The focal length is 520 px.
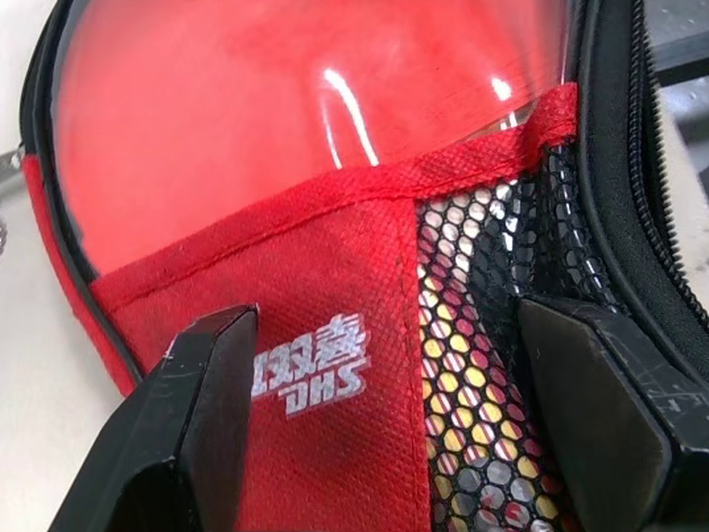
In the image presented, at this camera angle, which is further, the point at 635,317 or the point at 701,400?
the point at 635,317

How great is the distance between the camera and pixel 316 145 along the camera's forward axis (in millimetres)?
125

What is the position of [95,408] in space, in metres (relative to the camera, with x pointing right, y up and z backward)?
(-0.074, -0.041, -0.145)

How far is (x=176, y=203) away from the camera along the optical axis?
0.440ft

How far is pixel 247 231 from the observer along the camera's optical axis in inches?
4.63

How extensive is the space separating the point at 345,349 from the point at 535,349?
0.036 m

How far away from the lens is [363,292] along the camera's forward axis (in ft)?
0.345

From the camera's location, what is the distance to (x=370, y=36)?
0.130 m

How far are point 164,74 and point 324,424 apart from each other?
4.44 inches

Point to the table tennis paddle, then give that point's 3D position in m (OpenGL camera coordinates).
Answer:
(310, 86), at (-0.011, 0.045, -0.130)

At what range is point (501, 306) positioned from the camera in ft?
0.346

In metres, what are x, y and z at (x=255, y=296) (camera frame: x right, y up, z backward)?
(-0.022, -0.007, -0.114)

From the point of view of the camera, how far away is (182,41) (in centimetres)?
15.1

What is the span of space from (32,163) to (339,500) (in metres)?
0.134

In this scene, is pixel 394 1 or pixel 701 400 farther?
pixel 394 1

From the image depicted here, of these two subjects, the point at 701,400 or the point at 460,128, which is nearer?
the point at 701,400

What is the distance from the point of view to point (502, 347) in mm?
102

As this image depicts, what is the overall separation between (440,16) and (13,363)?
0.525 feet
